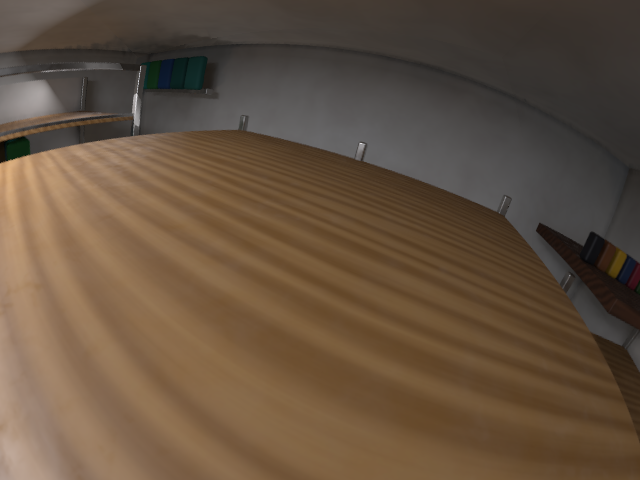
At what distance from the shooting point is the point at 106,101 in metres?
2.064

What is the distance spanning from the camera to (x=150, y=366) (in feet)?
0.426

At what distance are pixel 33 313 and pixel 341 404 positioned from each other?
0.778 ft

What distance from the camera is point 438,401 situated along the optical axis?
0.153 m

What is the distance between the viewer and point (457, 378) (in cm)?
17.4

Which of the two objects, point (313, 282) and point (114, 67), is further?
point (114, 67)

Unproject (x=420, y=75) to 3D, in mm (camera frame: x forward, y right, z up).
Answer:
(1458, 660, 1080)

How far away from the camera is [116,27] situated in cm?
109.6

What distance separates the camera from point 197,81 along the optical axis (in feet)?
5.819

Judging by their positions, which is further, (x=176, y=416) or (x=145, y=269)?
(x=145, y=269)

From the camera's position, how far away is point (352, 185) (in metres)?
0.640

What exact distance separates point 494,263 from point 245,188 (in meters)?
0.461

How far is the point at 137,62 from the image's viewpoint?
2.164 metres

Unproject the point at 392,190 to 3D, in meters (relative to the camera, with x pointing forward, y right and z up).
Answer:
(0.704, 0.196, 0.134)

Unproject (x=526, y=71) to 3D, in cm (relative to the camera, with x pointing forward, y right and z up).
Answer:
(80.4, 94.7, 77.3)

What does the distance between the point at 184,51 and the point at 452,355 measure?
317.2cm

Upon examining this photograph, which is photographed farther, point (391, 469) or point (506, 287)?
point (506, 287)

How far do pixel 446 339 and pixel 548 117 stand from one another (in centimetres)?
190.5

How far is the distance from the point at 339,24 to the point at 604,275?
1733mm

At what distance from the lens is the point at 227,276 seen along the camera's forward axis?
230 mm

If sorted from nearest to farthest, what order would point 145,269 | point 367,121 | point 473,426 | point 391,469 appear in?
point 391,469
point 473,426
point 145,269
point 367,121

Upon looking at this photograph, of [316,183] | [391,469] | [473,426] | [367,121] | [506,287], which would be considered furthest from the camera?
[367,121]

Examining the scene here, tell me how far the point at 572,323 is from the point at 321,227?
0.430 m
